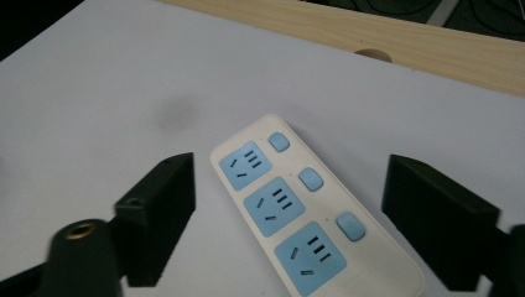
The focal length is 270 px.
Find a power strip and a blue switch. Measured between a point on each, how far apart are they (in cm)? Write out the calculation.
Power strip: at (336, 256), depth ≈ 16.5 cm
Blue switch: at (348, 223), depth ≈ 17.3 cm
Offset in the image plane ≈ 2.1 cm
Depth offset = 17.3 - 16.5 = 0.8 cm
Total distance = sqrt(offset in the image plane^2 + depth offset^2) = sqrt(2.1^2 + 0.8^2) = 2.2 cm
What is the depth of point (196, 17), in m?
0.401
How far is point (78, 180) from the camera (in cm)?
28.6
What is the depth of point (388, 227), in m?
0.194
